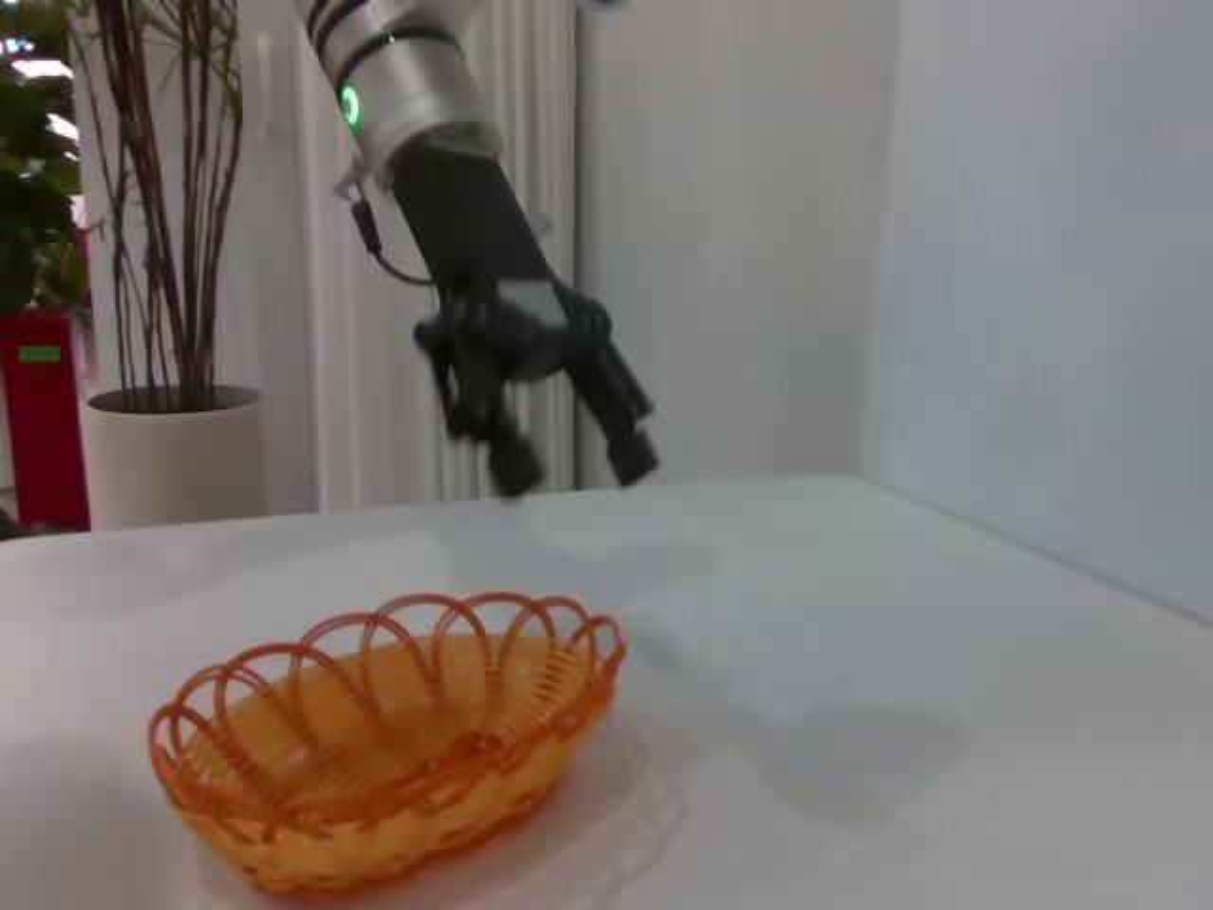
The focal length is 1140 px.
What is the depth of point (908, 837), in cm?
37.4
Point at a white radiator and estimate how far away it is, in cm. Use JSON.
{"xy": [362, 323], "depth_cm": 177.7}
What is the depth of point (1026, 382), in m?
0.67
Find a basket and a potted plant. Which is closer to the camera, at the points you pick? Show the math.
Basket: at (383, 753), depth ≈ 41.0 cm
Potted plant: at (160, 287), depth ≈ 198.2 cm
Comparison: 41.0 < 198.2
Closer: basket
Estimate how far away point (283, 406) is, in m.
1.84
